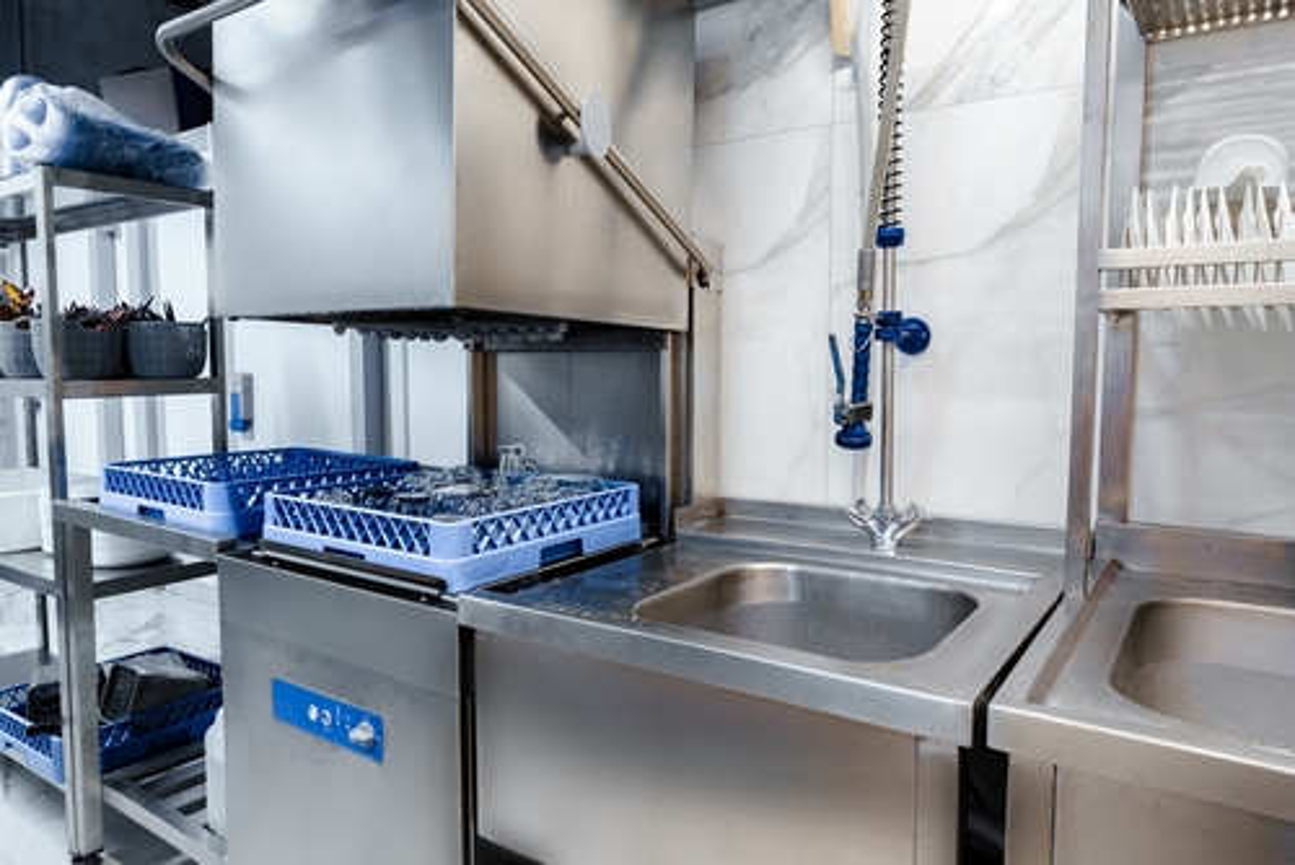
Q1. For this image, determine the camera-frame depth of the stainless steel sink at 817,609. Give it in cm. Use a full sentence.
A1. From the viewpoint of this photo, the stainless steel sink at 817,609 is 177.3 cm away.

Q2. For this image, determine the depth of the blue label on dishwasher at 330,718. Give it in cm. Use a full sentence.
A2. From the viewpoint of this photo, the blue label on dishwasher at 330,718 is 171.3 cm away.

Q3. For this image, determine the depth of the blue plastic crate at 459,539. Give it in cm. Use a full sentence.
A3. From the viewpoint of this photo, the blue plastic crate at 459,539 is 159.3 cm away.

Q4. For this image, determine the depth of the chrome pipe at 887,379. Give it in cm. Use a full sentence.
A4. From the viewpoint of this photo, the chrome pipe at 887,379 is 190.7 cm away.

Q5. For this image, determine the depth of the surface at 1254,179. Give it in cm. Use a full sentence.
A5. From the viewpoint of this photo, the surface at 1254,179 is 157.2 cm away.

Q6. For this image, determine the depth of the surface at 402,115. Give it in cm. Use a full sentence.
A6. From the viewpoint of this photo, the surface at 402,115 is 155.7 cm away.

